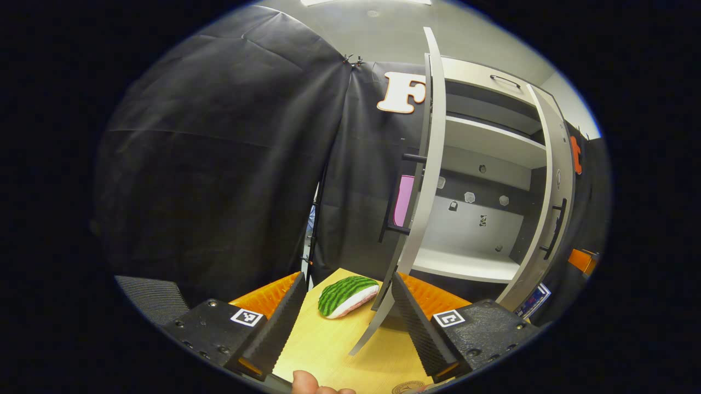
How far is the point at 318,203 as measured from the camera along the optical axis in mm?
831

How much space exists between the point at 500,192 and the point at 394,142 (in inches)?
21.28

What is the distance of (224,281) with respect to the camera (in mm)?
429

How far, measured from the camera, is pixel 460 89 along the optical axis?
1.223ft

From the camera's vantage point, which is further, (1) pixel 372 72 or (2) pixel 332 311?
(1) pixel 372 72

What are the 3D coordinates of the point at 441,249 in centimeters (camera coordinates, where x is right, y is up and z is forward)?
(32.6, -20.1, 54.1)

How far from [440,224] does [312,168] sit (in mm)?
592

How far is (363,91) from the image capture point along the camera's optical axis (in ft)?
2.640

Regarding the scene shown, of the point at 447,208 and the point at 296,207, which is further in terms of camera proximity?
the point at 296,207

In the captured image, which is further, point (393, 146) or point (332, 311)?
point (393, 146)

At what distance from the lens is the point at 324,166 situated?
0.813 metres

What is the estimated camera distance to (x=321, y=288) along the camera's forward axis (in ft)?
2.196

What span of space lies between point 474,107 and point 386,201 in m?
0.614

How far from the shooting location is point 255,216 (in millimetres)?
534

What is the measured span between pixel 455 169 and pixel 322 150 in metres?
0.578

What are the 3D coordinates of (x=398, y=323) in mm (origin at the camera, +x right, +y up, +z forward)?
(163, -475, 435)

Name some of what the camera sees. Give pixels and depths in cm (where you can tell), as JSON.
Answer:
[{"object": "watermelon-slice toy", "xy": [345, 295], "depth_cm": 50.7}, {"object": "pale wooden desk", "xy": [328, 351]}, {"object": "round printed disc", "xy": [409, 387]}, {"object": "cabinet", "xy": [482, 164], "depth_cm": 53.8}]

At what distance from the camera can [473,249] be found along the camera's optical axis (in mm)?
543
